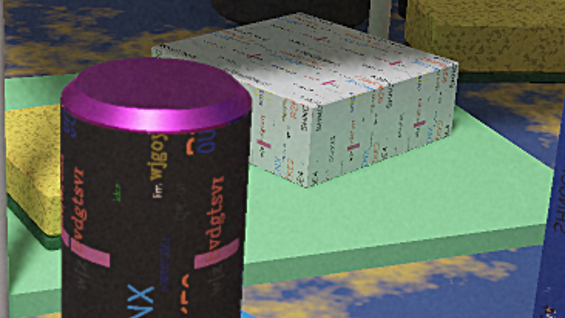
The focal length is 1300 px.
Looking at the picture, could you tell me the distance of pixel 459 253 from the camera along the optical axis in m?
0.574

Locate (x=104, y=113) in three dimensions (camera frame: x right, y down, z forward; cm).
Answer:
(-4.7, -1.2, 33.9)

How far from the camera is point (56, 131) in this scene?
22.89 inches

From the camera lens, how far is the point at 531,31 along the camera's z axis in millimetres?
793

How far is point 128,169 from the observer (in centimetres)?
33.9

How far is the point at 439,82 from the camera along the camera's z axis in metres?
0.659

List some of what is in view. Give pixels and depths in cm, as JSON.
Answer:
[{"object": "box", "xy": [328, 93], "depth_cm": 60.9}, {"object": "sponge", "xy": [494, 34], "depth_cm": 79.0}]

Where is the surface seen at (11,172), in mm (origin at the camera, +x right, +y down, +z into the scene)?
(-116, 6, 554)

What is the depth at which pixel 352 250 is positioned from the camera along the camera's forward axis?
0.550m

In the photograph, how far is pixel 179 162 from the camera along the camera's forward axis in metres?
0.340

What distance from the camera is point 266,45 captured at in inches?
26.51
